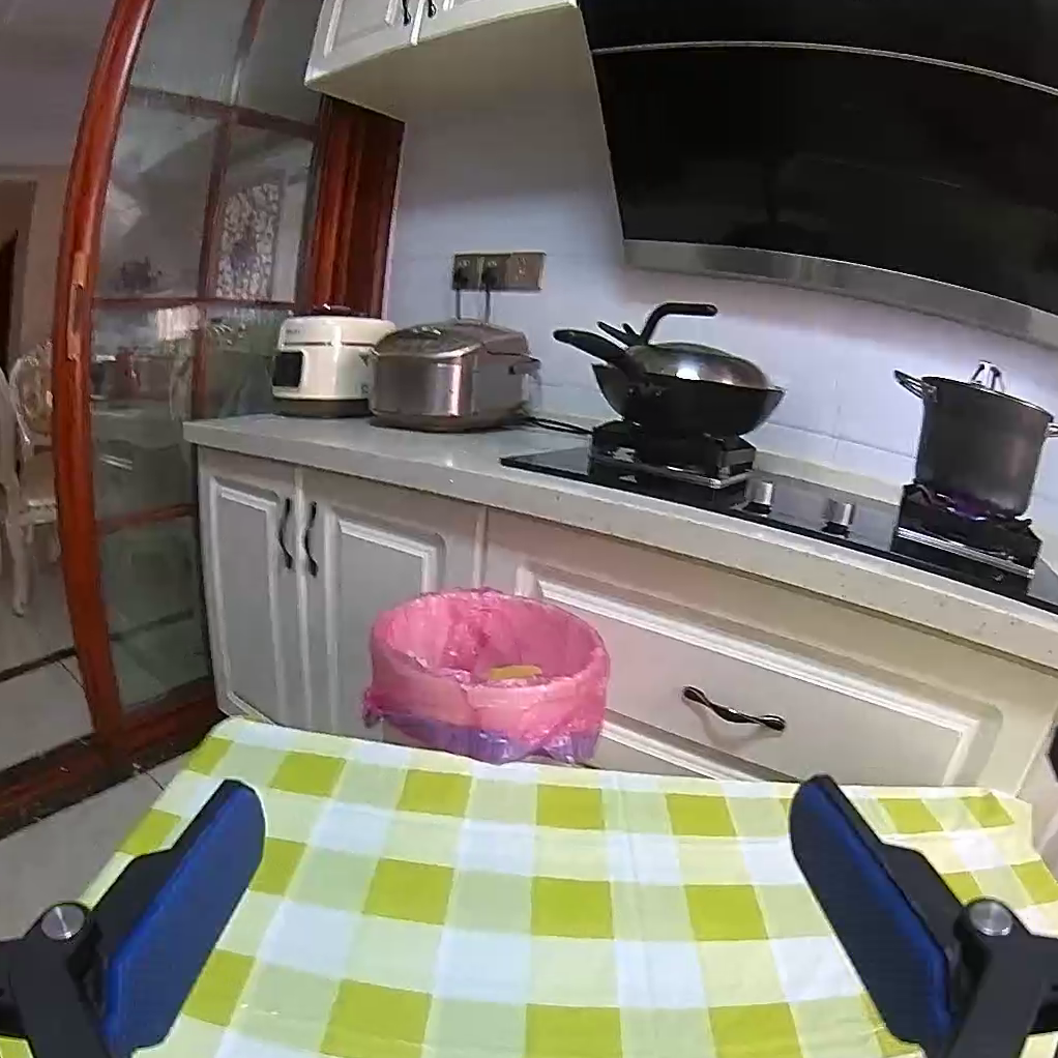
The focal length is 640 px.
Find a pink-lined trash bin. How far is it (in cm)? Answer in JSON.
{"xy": [527, 656], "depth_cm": 75.9}
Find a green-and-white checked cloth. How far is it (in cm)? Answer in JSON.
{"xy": [561, 1011], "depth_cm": 32.5}
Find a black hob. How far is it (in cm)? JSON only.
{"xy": [780, 511], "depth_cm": 73.2}
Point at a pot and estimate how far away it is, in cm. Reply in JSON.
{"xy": [981, 437], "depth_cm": 63.9}
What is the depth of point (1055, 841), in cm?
51.5
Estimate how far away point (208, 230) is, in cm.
116.6
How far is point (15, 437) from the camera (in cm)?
175.2
